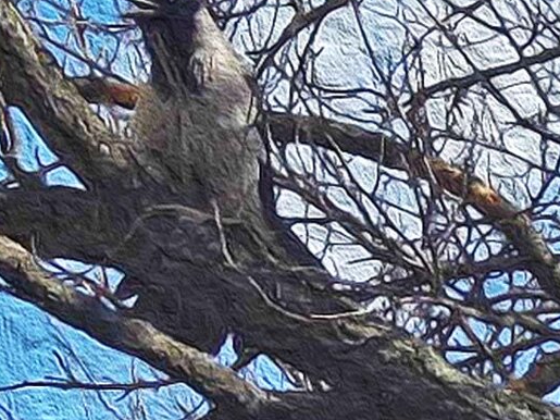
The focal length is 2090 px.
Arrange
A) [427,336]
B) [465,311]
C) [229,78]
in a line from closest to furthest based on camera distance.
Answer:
[465,311] < [427,336] < [229,78]

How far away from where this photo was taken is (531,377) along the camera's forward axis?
411 cm

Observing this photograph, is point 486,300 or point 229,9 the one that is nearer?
point 486,300

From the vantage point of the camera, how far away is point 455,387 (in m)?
3.51

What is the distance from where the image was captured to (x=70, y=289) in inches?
134

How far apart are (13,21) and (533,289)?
1315mm

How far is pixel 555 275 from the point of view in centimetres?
395

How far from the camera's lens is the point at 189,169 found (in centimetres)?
411

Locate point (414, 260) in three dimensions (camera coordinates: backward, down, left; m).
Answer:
(-3.14, 0.08, -0.20)

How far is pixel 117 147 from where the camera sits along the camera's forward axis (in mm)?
3541

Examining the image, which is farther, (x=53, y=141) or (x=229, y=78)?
(x=229, y=78)

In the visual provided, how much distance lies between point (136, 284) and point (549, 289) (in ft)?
2.59

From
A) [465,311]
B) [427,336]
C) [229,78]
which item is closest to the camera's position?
[465,311]

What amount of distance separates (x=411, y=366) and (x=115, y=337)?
19.5 inches

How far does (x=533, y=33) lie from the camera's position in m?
3.66

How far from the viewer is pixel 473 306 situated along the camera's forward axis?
316 cm

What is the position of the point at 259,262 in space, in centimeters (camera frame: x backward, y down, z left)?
(-381, 10, 4)

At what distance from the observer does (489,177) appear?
414 cm

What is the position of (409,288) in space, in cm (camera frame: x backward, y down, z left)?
(-328, 12, -20)

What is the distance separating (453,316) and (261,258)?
59 cm

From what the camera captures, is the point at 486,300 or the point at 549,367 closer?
the point at 486,300

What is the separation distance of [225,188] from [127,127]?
0.25 metres

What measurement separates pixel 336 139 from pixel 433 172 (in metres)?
0.69
